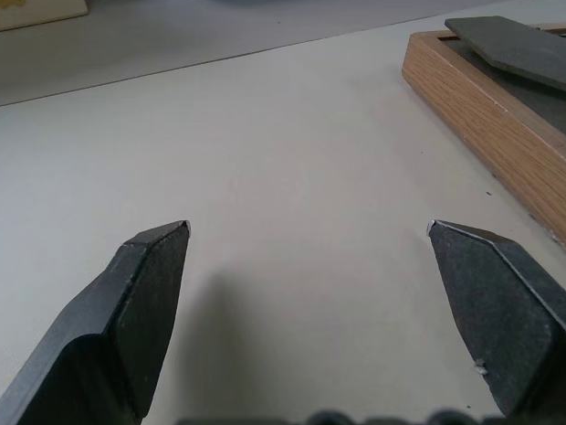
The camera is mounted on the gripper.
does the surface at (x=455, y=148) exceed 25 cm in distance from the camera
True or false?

False

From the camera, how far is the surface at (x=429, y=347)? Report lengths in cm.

~9.3 cm

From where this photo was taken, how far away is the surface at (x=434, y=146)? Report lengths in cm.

~15.2 cm

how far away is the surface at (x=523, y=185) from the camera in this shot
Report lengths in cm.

~12.3 cm

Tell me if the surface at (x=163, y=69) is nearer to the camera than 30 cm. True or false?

True

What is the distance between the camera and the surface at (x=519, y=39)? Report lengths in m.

~0.165 m

